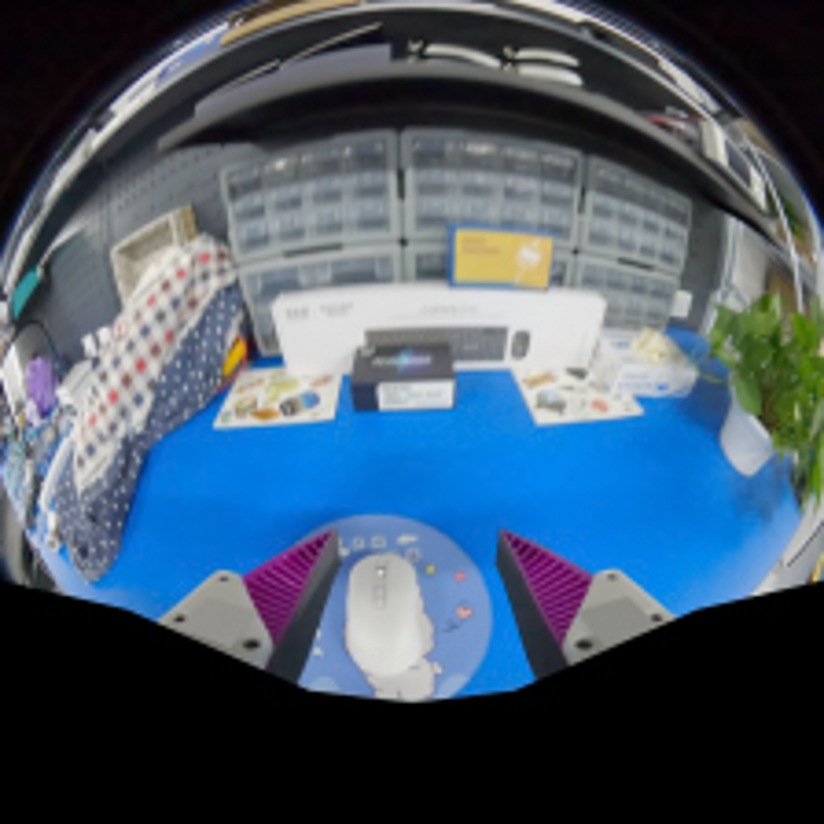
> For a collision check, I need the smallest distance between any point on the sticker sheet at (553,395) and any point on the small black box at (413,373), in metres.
0.11
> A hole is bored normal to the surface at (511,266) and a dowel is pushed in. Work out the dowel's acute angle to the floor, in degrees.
1
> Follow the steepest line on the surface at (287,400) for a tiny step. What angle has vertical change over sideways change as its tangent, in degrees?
2
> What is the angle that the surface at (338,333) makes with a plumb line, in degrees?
3
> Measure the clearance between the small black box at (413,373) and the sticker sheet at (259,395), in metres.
0.04
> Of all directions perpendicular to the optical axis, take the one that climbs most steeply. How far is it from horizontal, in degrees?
47
